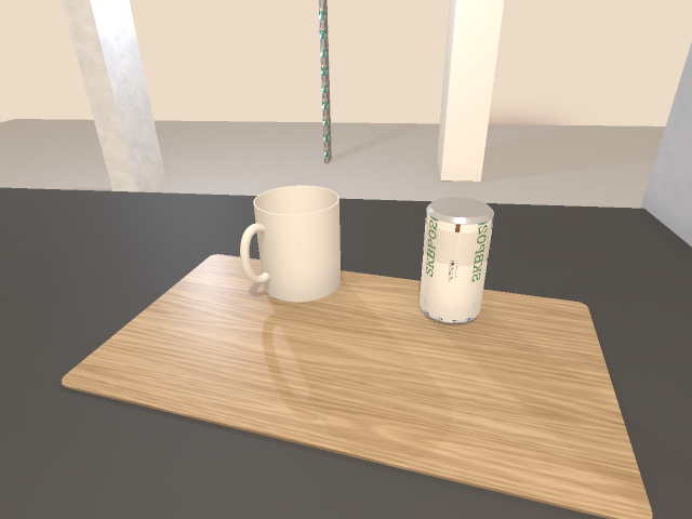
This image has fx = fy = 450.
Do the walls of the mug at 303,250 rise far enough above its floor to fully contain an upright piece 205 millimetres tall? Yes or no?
no

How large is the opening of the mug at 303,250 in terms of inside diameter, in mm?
approximately 95 millimetres

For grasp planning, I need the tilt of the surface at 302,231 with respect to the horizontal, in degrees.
approximately 90°

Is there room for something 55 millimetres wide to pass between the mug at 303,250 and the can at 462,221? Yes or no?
yes

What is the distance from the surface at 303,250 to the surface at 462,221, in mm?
approximately 172 millimetres

